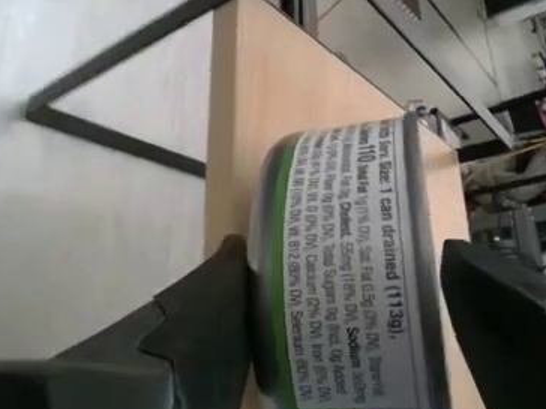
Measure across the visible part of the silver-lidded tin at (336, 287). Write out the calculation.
Actual size ~ 3.3 cm
Edge pixels: (256, 296), (435, 277)
Size in the image = sqrt((435 - 256)**2 + (296 - 277)**2) = 180 px
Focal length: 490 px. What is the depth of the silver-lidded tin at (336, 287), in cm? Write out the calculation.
Distance = focal length * actual size / size in the image = 490 * 3.3 / 180 = 9.0 cm
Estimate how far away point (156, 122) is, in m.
0.313
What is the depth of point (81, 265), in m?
0.250
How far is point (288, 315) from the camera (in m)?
0.088
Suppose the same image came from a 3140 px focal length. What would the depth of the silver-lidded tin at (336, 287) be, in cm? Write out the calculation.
Distance = focal length * actual size / size in the image = 3140 * 3.3 / 180 = 57.6 cm
